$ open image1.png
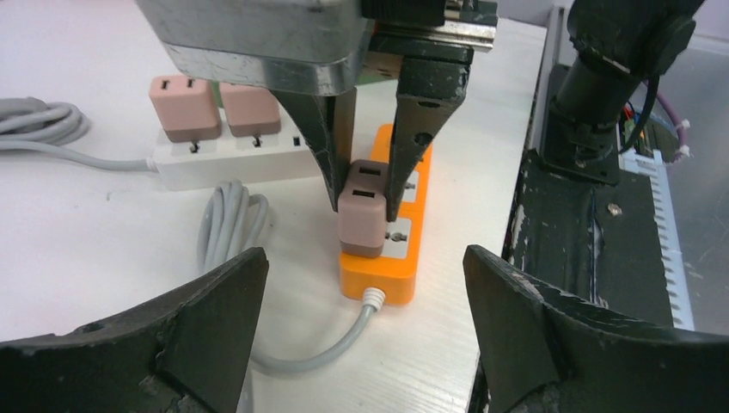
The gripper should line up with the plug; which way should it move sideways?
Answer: Left.
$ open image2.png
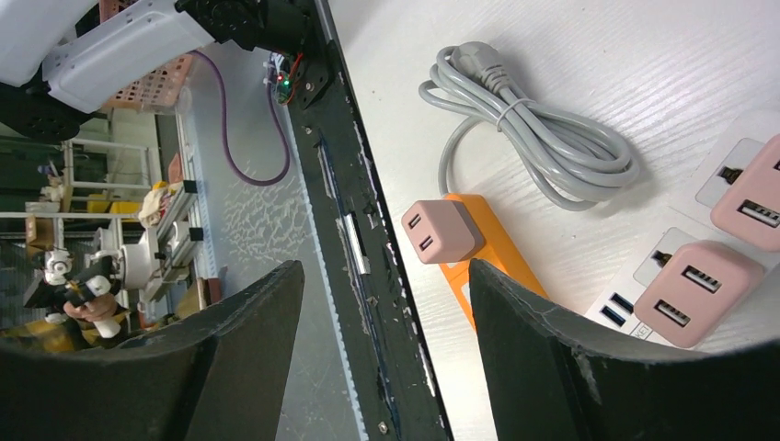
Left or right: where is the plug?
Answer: Right.
